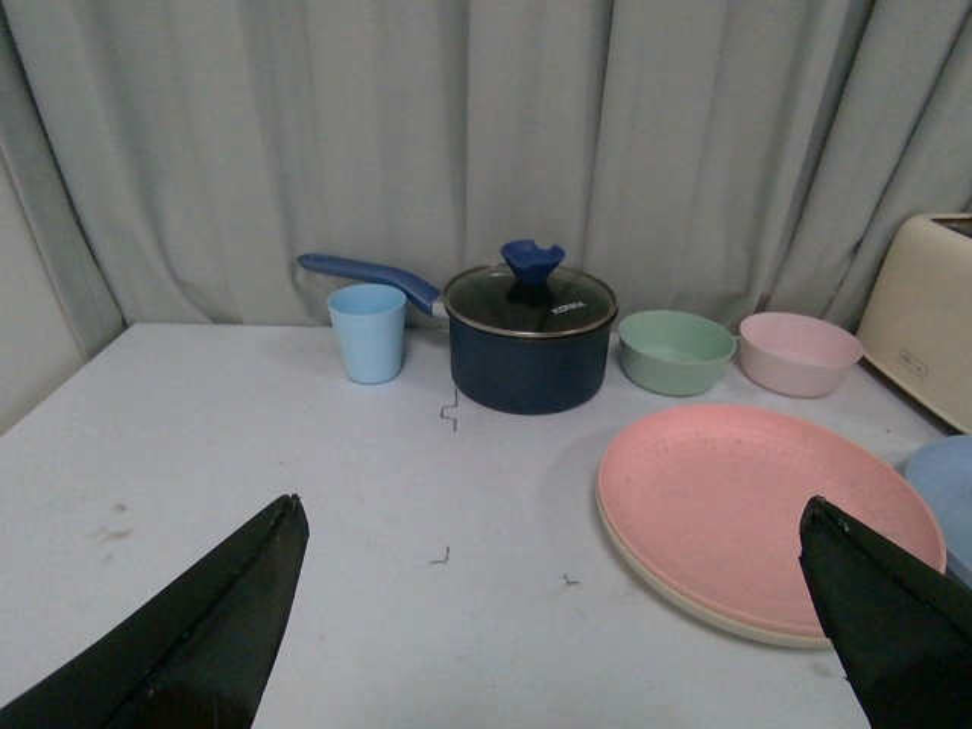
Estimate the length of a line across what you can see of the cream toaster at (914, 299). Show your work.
Physical span ≈ 18.2 cm
Edges: (914, 217), (914, 397)
Apparent span = 397 - 217 = 180 px
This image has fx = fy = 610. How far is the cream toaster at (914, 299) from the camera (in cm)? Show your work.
Depth = focal length × physical span / apparent span = 610 × 18.2 / 180 = 61.7 cm
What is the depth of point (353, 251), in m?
0.647
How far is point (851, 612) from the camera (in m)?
0.087
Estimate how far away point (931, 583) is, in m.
0.078
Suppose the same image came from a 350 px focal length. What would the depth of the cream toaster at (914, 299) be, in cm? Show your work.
Depth = focal length × physical span / apparent span = 350 × 18.2 / 180 = 35.4 cm
